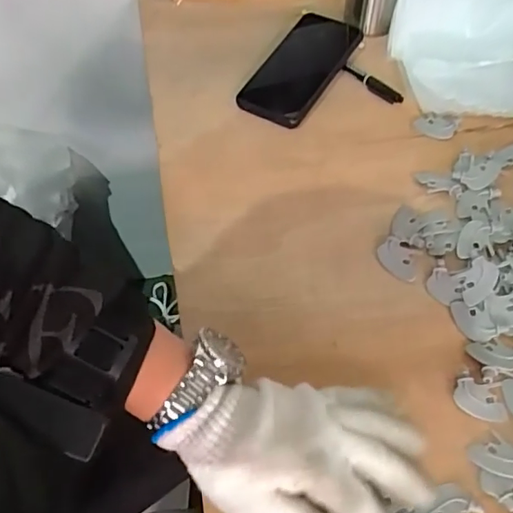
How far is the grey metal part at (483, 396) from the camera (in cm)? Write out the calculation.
Opposite edges: (453, 395), (507, 415)
Physical span ≈ 4.6 cm
Span in pixels = sqrt((507 - 453)^2 + (415 - 395)^2) = 58 px
Focal length ≈ 520 px
Depth = focal length * physical span / span in pixels = 520 * 4.6 / 58 = 41.2 cm
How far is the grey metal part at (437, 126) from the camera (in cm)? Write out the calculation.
Opposite edges: (413, 122), (458, 127)
Physical span ≈ 4.9 cm
Span in pixels = sqrt((458 - 413)^2 + (127 - 122)^2) = 45 px
Depth = focal length * physical span / span in pixels = 520 * 4.9 / 45 = 56.6 cm
